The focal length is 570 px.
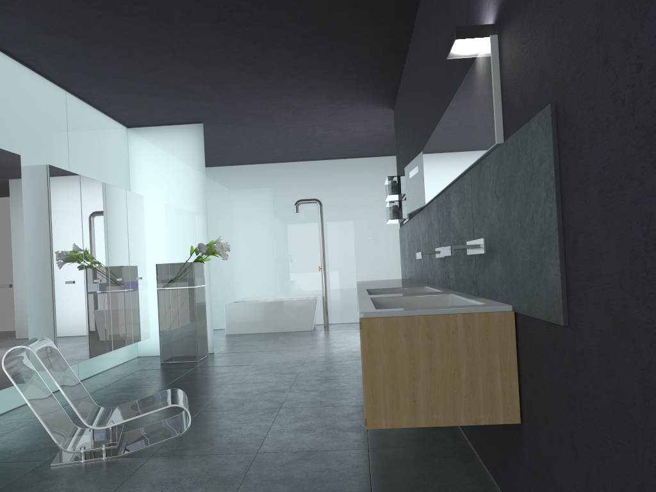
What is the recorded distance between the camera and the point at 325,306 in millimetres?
12253

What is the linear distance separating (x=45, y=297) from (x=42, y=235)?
67cm

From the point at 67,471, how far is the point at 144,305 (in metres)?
4.91

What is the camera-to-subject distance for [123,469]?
3.88m

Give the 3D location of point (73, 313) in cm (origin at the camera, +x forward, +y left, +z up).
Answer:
(647, 290, -63)

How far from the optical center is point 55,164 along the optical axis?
276 inches

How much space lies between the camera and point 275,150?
1183 centimetres

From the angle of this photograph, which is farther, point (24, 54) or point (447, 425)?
point (24, 54)

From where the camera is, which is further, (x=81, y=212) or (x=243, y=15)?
(x=81, y=212)

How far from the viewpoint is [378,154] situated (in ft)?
41.9

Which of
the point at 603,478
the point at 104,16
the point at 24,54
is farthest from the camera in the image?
the point at 24,54

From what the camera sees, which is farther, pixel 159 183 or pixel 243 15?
pixel 159 183

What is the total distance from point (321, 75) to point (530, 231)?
5.54m

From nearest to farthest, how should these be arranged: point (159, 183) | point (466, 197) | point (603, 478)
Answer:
point (603, 478)
point (466, 197)
point (159, 183)

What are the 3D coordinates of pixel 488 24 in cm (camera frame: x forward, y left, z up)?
(292, -83, 121)

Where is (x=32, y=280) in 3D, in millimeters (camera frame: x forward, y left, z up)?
(6109, 3180, -242)

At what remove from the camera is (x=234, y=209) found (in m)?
13.1

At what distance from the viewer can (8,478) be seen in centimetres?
382

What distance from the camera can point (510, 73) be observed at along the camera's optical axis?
101 inches

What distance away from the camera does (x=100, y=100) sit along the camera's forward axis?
788cm

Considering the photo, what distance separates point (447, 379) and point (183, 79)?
5.87m

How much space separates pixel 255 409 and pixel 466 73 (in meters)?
3.53

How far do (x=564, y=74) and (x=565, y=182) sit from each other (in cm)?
37
